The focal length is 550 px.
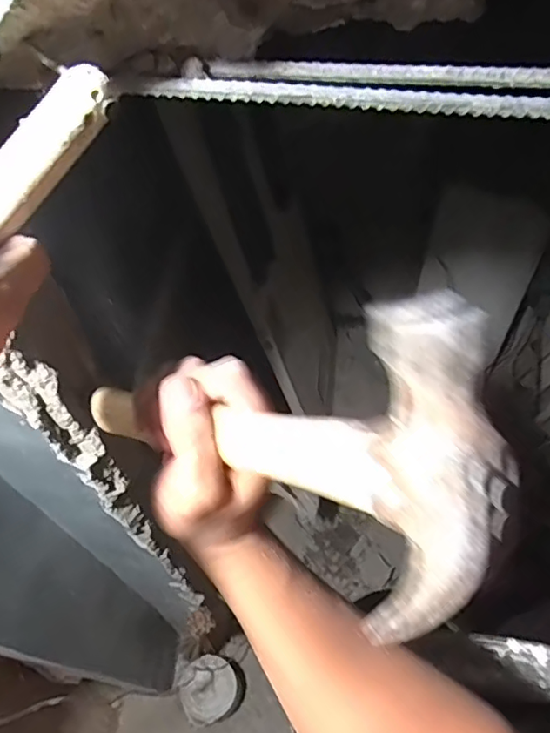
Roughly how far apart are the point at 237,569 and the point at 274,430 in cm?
11.3

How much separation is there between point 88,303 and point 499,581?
166.3 centimetres

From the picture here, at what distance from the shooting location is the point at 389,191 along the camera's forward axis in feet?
6.591

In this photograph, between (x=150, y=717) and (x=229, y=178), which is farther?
(x=150, y=717)

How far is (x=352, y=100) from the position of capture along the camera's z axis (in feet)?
0.972

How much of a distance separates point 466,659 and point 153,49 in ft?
1.743

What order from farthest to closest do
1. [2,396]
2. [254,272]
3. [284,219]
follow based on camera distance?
[284,219] → [254,272] → [2,396]

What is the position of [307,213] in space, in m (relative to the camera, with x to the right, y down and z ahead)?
(0.132, -0.620, 2.243)

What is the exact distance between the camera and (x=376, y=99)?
0.969ft

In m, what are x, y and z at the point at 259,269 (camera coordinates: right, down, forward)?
(-0.043, -0.271, 1.545)

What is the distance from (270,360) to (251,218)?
45.4 cm

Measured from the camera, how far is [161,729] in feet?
6.387

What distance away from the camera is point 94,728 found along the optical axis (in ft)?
6.477

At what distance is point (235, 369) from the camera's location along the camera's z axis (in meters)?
0.294

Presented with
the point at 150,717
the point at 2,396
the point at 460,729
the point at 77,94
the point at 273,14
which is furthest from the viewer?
the point at 150,717

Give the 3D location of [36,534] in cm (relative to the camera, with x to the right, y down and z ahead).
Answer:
(-38.8, 27.4, 89.8)

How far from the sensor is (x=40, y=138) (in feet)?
0.809

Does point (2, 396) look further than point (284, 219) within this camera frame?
No

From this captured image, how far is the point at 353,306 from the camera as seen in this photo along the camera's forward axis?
8.867 feet

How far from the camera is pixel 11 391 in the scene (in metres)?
0.551

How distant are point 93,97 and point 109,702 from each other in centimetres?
226.0

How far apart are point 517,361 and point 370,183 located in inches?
46.87

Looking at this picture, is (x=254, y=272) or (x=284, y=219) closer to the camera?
(x=254, y=272)
